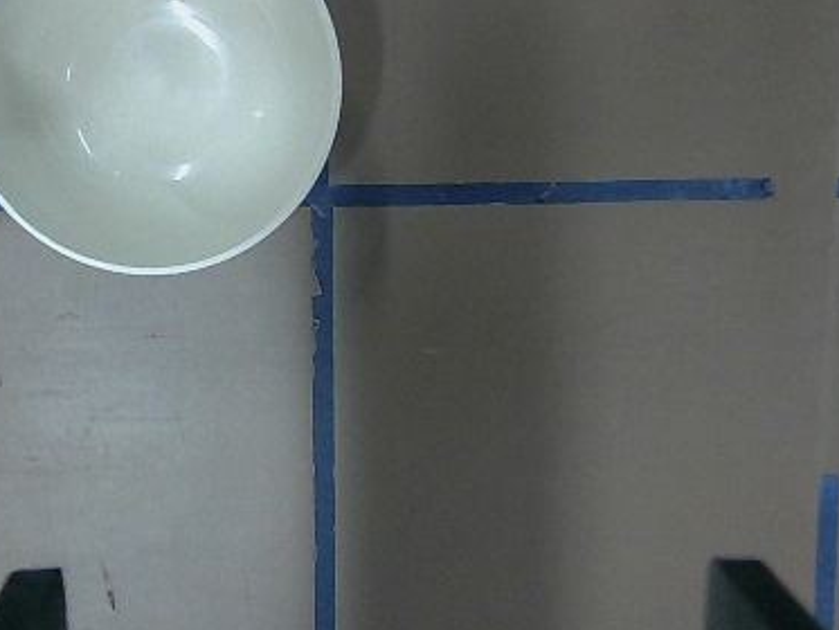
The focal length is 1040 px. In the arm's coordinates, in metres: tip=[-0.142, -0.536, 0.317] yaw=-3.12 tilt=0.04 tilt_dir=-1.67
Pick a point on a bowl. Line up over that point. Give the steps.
Bowl: pixel (149, 66)
Going straight down, the gripper lands at: (328, 282)
Error right in the picture ≈ -0.079 m
Error up in the picture ≈ 0.101 m
Picture right, in the arm's axes = (cos(yaw), sin(yaw)) = (cos(-3.12), sin(-3.12)) = (-1.000, -0.022)
Picture up, in the arm's axes = (-sin(yaw), cos(yaw)) = (0.022, -1.000)
Move = error right × picture right + error up × picture up = -0.079 × (-1.000, -0.022) + 0.101 × (0.022, -1.000) = (0.081, -0.099) m
New position = tip + move = (-0.142, -0.536) + (0.081, -0.099) = (-0.061, -0.635) m
Length of the move = √(0.081² + (-0.099)²) = 0.128 m
Lined up to begin with (within 0.02 m)? 0.128 ≥ 0.02, so no
